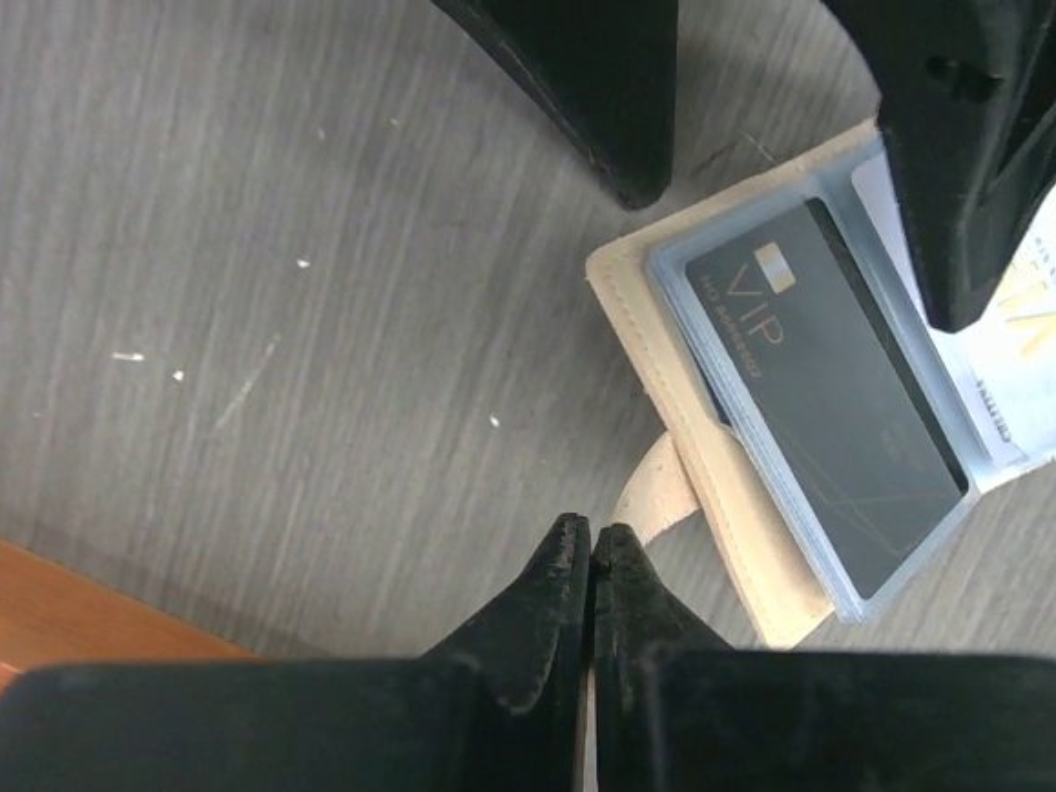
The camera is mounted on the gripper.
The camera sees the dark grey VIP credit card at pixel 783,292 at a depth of 179 mm.
